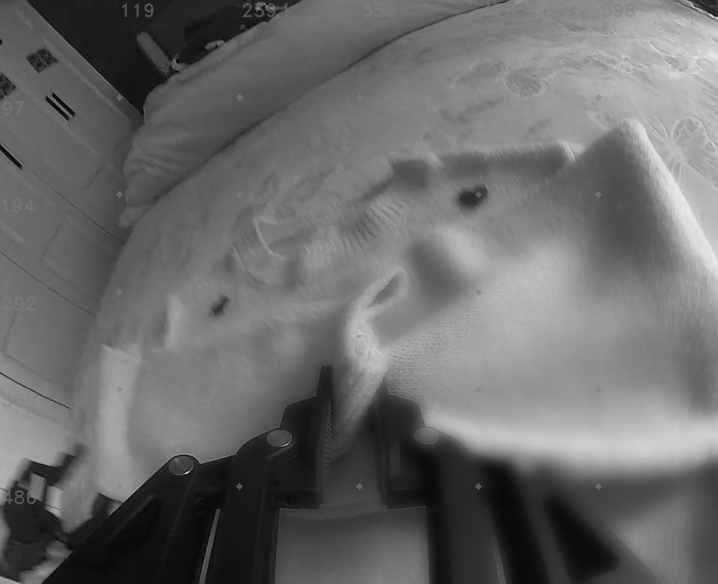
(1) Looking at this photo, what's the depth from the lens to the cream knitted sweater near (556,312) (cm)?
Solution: 11.4 centimetres
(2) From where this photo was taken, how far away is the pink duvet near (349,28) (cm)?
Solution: 46.8 centimetres
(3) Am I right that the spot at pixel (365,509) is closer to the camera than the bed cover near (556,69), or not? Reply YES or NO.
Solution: YES
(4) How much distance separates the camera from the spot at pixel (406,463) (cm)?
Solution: 7.2 centimetres
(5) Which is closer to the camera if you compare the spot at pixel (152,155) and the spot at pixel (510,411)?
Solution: the spot at pixel (510,411)
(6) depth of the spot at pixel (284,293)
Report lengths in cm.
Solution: 22.7 centimetres
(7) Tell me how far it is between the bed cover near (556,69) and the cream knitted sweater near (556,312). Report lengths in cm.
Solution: 28.1 centimetres
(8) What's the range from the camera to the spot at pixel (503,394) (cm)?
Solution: 10.7 centimetres
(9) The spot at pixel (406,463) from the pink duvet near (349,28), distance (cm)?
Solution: 68.7 centimetres
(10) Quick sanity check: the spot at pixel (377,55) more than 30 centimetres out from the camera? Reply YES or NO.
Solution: YES
